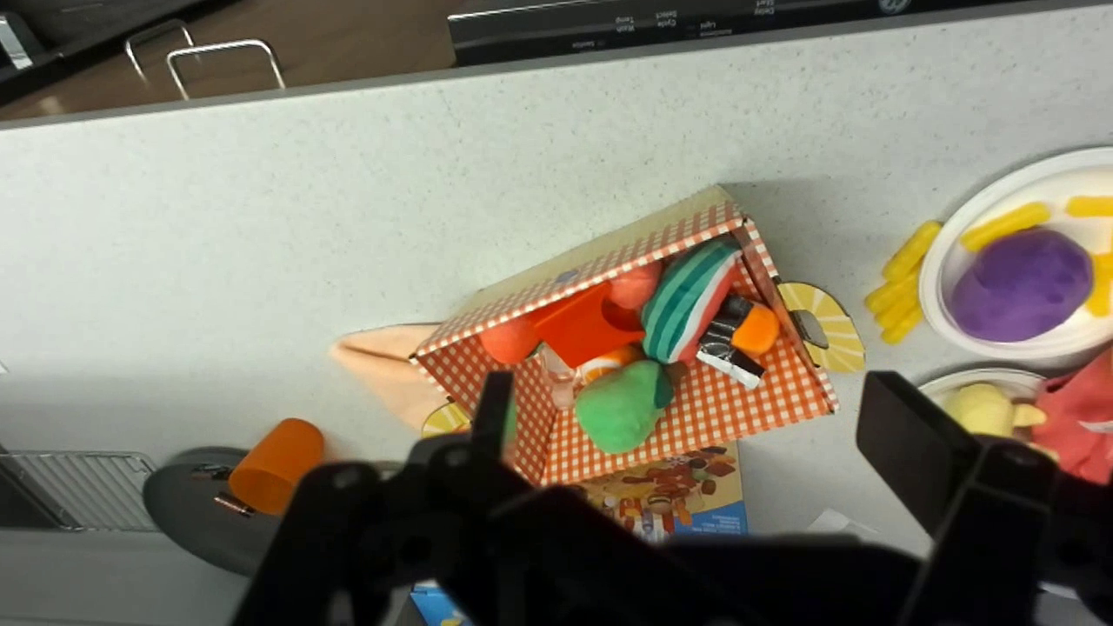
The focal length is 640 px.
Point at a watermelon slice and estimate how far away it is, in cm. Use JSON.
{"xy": [688, 300], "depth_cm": 46.3}
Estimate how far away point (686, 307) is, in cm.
46.6
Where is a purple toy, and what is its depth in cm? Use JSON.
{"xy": [1023, 286], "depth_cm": 41.7}
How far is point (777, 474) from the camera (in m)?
0.653
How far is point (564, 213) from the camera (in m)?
0.501
